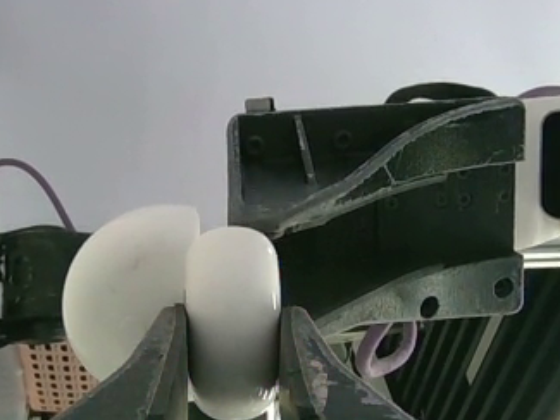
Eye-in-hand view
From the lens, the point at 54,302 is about 49 cm away.
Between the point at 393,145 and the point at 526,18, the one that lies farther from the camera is the point at 526,18.
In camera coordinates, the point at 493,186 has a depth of 24 cm.
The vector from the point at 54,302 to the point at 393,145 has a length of 36 cm.
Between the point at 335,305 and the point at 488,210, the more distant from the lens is the point at 488,210.
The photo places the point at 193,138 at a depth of 85 cm.
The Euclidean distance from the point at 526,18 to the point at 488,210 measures 66 cm.
